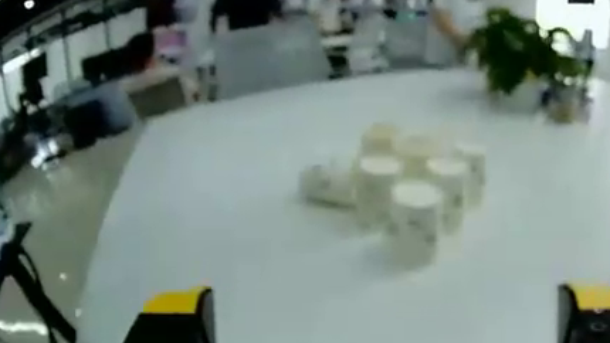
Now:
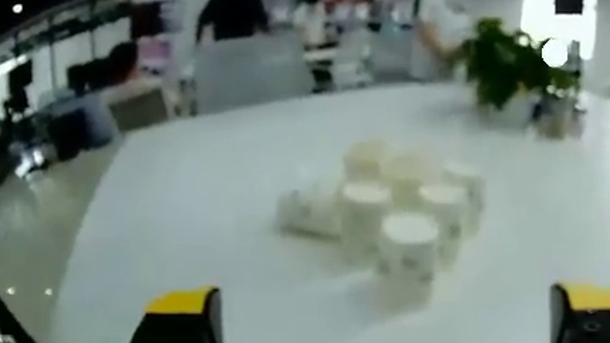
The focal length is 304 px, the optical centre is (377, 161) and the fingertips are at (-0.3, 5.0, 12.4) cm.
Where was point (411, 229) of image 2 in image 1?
[417, 195]
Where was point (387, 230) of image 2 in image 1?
[396, 196]
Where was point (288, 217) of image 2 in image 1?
[309, 189]
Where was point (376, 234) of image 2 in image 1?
[387, 202]
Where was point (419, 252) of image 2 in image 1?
[422, 215]
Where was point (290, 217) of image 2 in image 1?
[311, 189]
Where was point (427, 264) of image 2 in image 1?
[431, 225]
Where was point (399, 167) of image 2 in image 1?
[411, 145]
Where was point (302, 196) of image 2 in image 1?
[323, 170]
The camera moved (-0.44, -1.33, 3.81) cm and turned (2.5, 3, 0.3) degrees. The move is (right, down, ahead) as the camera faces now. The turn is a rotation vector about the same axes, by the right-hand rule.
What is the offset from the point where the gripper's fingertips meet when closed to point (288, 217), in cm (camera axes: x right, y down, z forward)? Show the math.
Match in image 1: (309, 189)
Lens distortion: too large to triangulate
Estimated depth ~ 36.7 cm
Right of the camera ~ -11.2 cm
Down from the camera ~ 7.1 cm
From the fingertips = (right, down, depth) - fingertips = (-11.2, 7.1, 36.7) - (-0.3, 5.0, 12.4) = (-10.9, 2.1, 24.3) cm
Between the fingers? no
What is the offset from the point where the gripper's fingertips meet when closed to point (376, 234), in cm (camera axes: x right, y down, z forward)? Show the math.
Match in image 1: (387, 202)
Lens distortion: too large to triangulate
Estimated depth ~ 31.5 cm
Right of the camera = (x - centre x) * depth / focal length = (376 - 377) * 31.5 / 304 = -0.1 cm
Down from the camera = (y - centre y) * depth / focal length = (234 - 161) * 31.5 / 304 = 7.6 cm
From the fingertips = (right, down, depth) - fingertips = (-0.1, 7.6, 31.5) - (-0.3, 5.0, 12.4) = (0.2, 2.6, 19.1) cm
Between the fingers? no
